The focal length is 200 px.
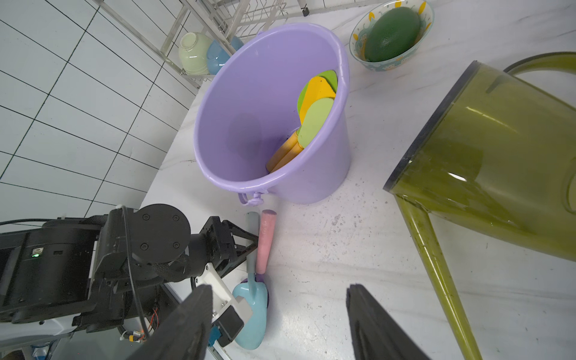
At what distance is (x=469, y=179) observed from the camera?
0.195m

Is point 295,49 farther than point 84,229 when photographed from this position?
Yes

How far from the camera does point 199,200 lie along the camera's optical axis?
50.1 centimetres

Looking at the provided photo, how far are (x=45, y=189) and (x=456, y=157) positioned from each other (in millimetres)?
797

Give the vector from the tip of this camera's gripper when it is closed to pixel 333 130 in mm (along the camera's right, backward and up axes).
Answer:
(51, -96, 94)

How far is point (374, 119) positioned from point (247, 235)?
11.12 inches

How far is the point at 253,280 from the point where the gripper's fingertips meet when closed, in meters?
0.255

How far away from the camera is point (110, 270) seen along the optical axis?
8.40 inches

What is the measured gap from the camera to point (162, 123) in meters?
0.659

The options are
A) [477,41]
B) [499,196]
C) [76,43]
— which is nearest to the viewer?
[499,196]

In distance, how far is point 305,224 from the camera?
35.3 cm

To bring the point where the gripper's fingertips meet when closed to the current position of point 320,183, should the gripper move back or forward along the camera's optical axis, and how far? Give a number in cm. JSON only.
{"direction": "forward", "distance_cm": 17.6}

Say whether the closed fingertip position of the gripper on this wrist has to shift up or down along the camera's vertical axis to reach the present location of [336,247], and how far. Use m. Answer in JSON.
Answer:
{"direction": "down", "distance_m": 0.048}

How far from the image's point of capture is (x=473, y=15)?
12.86 inches

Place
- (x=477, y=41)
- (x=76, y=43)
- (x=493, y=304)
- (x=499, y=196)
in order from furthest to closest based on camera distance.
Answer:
(x=76, y=43) > (x=477, y=41) > (x=493, y=304) > (x=499, y=196)

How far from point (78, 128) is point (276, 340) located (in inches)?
25.17

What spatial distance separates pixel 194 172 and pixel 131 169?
0.245 m

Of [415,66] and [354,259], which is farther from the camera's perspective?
[415,66]

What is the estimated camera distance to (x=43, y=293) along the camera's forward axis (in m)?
0.191

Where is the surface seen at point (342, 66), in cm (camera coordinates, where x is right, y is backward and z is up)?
(6.0, -19.4, 10.2)

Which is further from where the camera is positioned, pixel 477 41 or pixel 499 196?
pixel 477 41

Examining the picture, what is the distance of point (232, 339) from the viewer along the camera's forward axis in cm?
24.2

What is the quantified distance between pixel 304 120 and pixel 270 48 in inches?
4.05

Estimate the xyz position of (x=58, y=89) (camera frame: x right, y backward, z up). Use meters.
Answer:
(-0.504, -0.459, 0.193)

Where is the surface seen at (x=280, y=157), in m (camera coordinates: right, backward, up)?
(0.001, -0.365, 0.039)

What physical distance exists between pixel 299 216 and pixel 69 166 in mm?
593

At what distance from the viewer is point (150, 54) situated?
0.579 m
